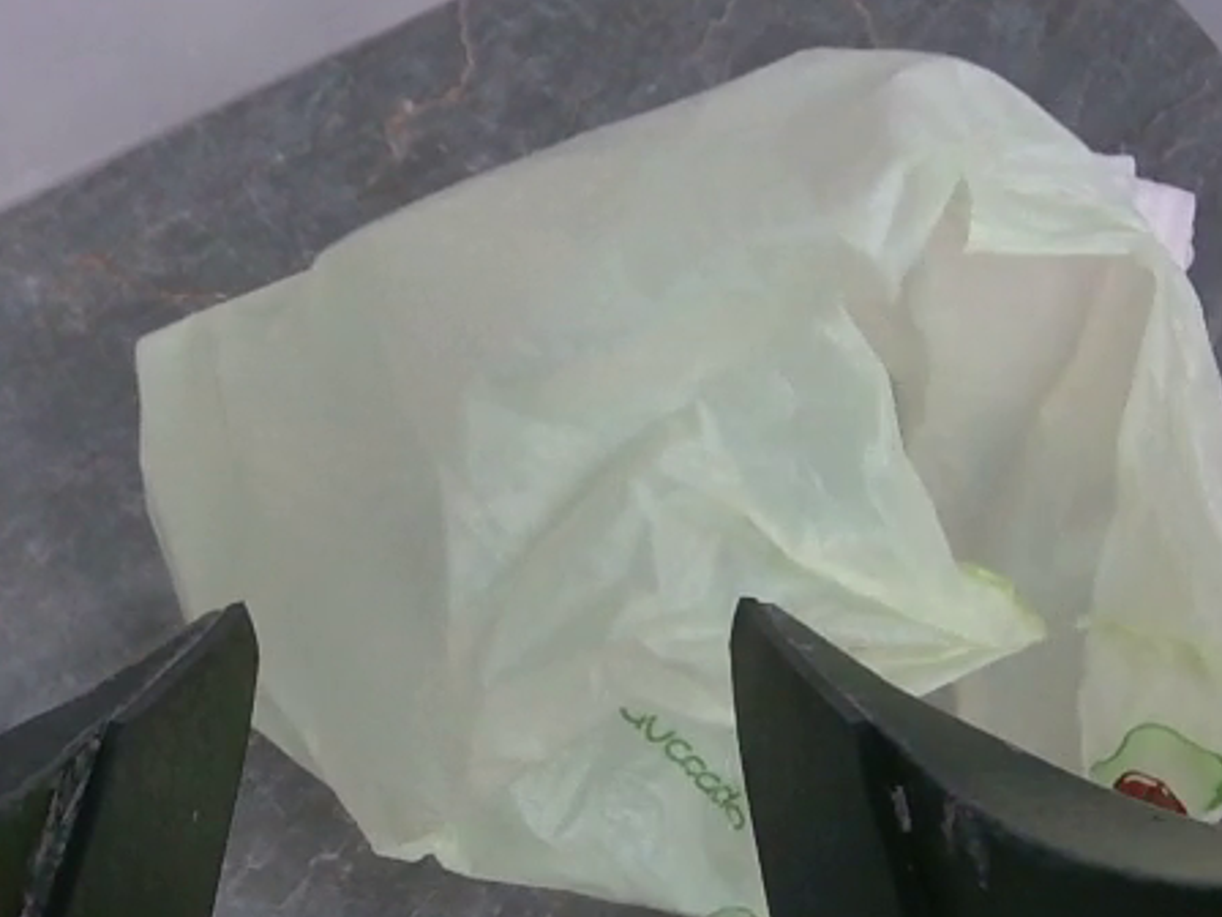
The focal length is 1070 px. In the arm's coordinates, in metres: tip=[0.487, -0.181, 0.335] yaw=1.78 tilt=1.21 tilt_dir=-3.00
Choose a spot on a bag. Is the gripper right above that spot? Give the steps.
Bag: pixel (672, 364)
Where the gripper would land: (403, 752)
Offset right in the picture ≈ 0.056 m
Offset up in the picture ≈ 0.082 m
Picture right, in the arm's axes = (cos(yaw), sin(yaw)) = (cos(1.78), sin(1.78)) = (-0.208, 0.978)
Picture up, in the arm's axes = (-sin(yaw), cos(yaw)) = (-0.978, -0.208)
Move = offset right × picture right + offset up × picture up = 0.056 × (-0.208, 0.978) + 0.082 × (-0.978, -0.208) = (-0.092, 0.038) m
Goal = tip + move = (0.487, -0.181) + (-0.092, 0.038) = (0.395, -0.143) m
Distance to move = √((-0.092)² + 0.038²) = 0.100 m
Lined up (within 0.02 m)? 0.100 ≥ 0.02, so no
